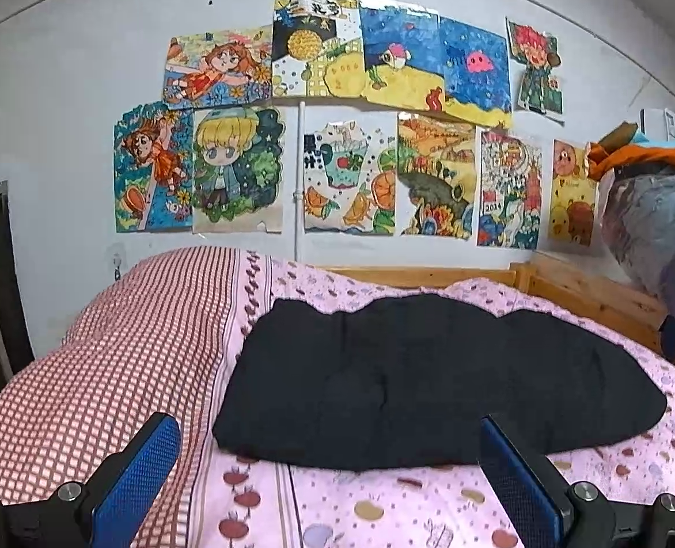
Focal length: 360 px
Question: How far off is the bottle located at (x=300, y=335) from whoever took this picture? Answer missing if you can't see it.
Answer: missing

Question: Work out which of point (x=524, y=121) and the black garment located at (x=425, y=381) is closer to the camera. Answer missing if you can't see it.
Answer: The black garment located at (x=425, y=381)

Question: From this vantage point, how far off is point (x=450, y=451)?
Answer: 10.2 inches

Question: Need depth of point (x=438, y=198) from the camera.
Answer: 40.1 inches

